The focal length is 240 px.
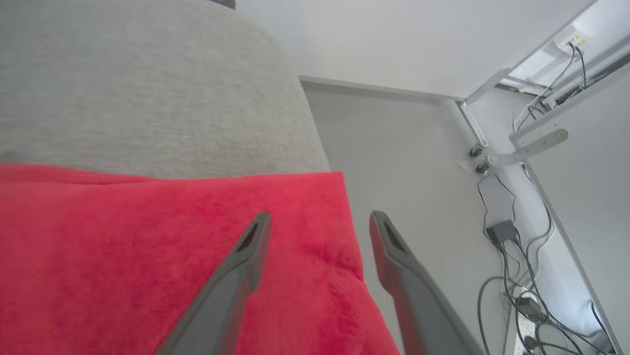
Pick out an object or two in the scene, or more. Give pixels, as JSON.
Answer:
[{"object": "grey table cover", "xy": [147, 97]}]

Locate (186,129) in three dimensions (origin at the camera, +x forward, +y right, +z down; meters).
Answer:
(0.202, -0.107, -0.040)

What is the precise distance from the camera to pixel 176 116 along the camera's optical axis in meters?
0.20

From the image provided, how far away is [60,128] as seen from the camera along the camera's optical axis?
0.16m

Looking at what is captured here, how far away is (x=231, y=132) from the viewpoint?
217mm

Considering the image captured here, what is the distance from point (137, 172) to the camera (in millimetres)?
171

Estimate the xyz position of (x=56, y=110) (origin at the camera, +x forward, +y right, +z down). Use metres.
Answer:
(0.165, -0.185, -0.048)

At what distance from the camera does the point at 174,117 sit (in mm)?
202

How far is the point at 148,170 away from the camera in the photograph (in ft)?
0.58

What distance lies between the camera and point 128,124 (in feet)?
0.60

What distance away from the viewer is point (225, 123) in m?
0.22
